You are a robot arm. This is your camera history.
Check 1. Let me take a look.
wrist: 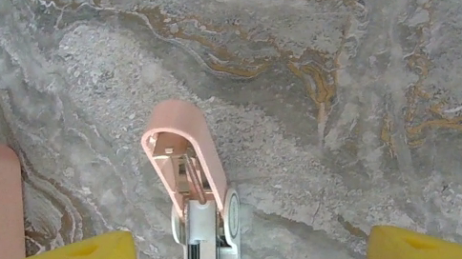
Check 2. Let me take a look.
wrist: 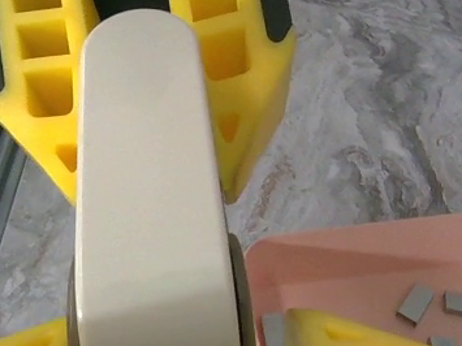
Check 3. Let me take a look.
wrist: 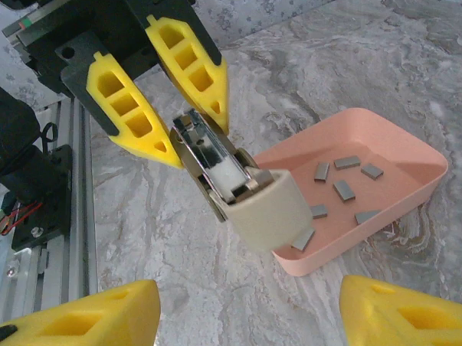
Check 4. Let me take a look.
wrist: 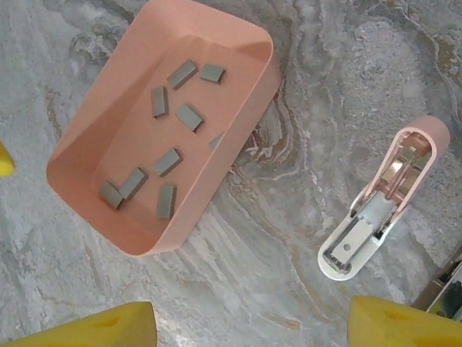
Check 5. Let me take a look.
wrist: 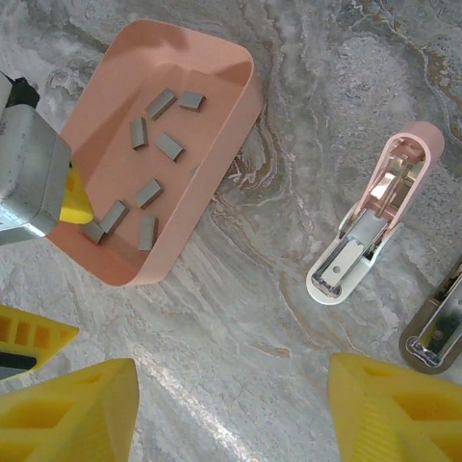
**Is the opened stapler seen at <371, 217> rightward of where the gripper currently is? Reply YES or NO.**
YES

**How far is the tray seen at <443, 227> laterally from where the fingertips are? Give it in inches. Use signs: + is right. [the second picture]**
+6.2

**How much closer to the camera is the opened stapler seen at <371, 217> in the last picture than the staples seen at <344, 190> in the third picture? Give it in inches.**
4.0

